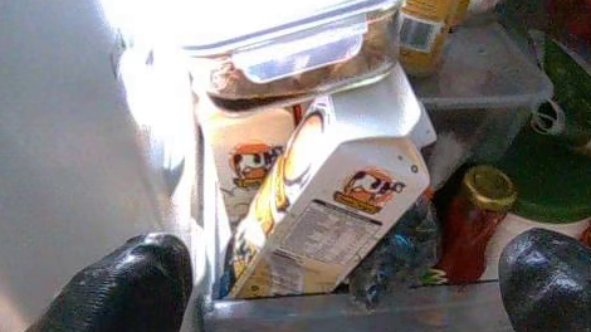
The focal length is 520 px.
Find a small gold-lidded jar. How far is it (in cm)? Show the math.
Position in the image: (472, 216)
Edge pixels: (446, 213), (494, 234)
Apparent span = √((494 - 446)² + (234 - 213)²) = 52 px
True span ≈ 3.9 cm
Depth = focal length · true span / apparent span = 520 · 3.9 / 52 = 39.0 cm
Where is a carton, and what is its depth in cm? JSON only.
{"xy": [328, 204], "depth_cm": 32.0}
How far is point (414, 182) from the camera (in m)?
0.312
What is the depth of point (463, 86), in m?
0.355
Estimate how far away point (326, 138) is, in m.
0.303
